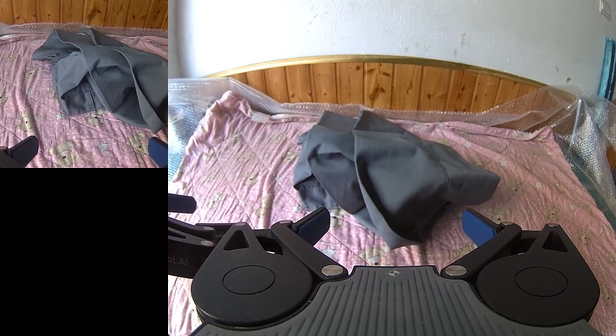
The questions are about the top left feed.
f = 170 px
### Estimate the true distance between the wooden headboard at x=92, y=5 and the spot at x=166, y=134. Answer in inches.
~20.3 in

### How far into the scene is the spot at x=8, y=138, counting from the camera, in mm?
~344 mm

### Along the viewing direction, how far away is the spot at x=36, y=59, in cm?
~53.5 cm

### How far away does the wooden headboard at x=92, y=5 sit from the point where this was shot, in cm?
~60.1 cm

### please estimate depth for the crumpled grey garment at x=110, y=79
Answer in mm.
~325 mm

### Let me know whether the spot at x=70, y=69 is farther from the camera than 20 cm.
Yes

